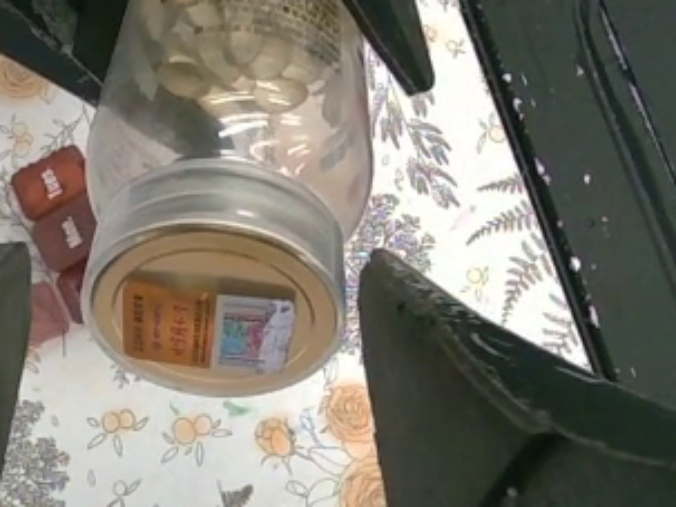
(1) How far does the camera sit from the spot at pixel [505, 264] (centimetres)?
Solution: 45.1 centimetres
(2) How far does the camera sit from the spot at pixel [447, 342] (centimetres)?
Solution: 10.5 centimetres
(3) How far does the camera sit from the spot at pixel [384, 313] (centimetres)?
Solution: 12.9 centimetres
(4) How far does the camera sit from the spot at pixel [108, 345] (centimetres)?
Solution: 13.4 centimetres
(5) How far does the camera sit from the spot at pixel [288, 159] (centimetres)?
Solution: 13.4 centimetres
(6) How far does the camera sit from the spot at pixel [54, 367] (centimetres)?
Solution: 43.3 centimetres
